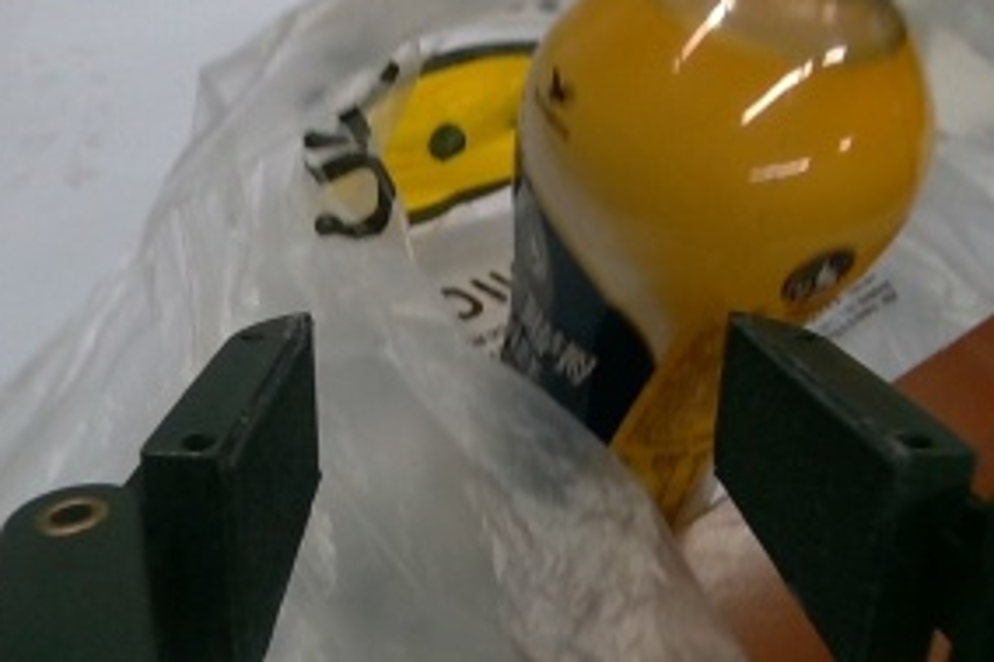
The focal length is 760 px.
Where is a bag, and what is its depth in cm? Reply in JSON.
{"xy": [432, 485], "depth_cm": 18.2}
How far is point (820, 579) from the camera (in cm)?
7.9
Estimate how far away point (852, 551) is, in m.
0.07
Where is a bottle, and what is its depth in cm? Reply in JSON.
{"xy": [715, 204], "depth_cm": 9.9}
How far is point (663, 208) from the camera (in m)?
0.10
